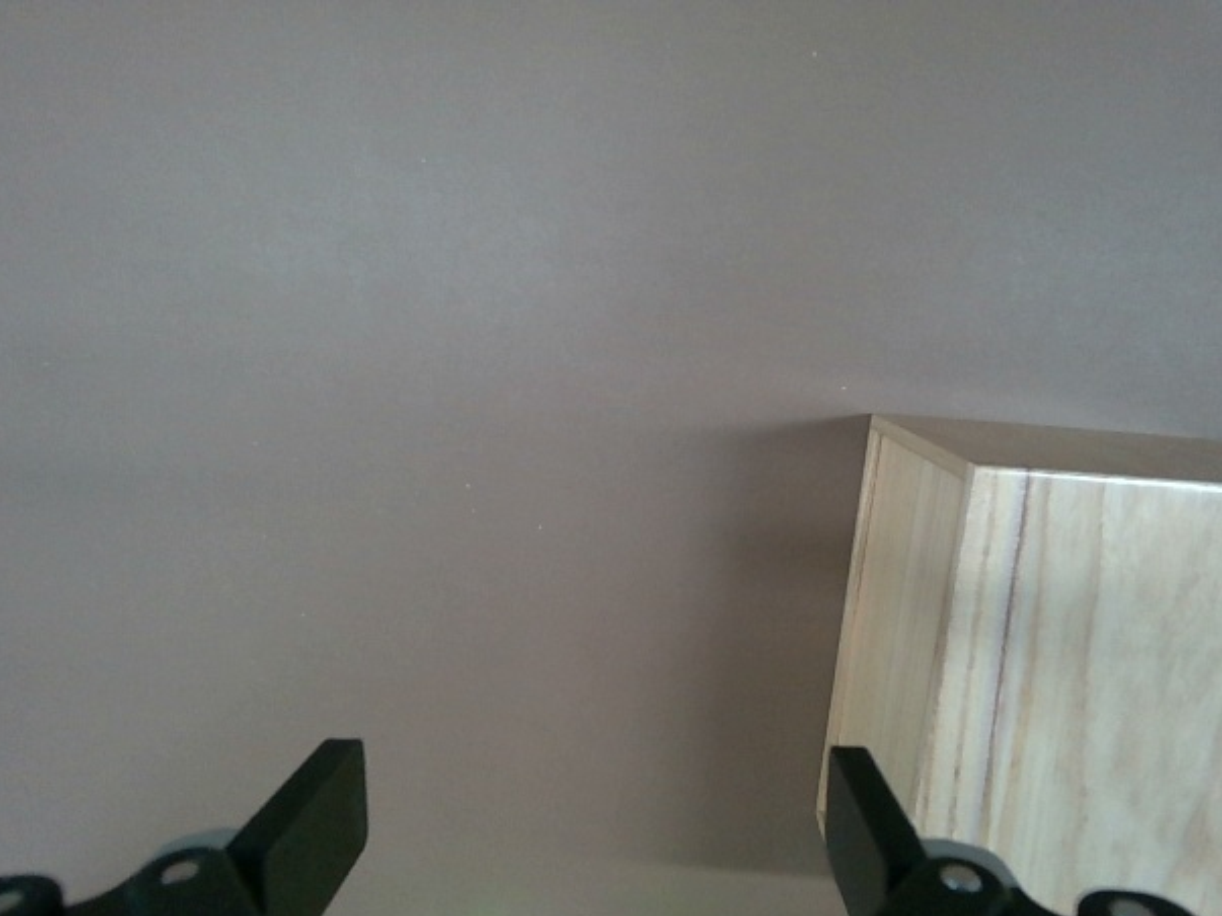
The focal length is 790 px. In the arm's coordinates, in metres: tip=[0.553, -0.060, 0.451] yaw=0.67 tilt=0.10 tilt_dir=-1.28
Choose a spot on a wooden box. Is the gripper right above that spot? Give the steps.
Wooden box: at (1060, 679)
Where the gripper would land: (654, 469)
Gap right in the image ≈ 0.221 m
Gap up in the image ≈ -0.086 m
Image right, in the arm's axes = (cos(yaw), sin(yaw)) = (cos(0.67), sin(0.67)) = (0.784, 0.621)
Image up, in the arm's axes = (-sin(yaw), cos(yaw)) = (-0.621, 0.784)
Move = gap right × image right + gap up × image up = 0.221 × (0.784, 0.621) + (-0.086) × (-0.621, 0.784) = (0.227, 0.070) m
Goal = tip + move = (0.553, -0.060) + (0.227, 0.070) = (0.780, 0.010) m
Length of the move = √(0.227² + 0.070²) = 0.238 m
Lined up (within 0.02 m)? 0.238 ≥ 0.02, so no
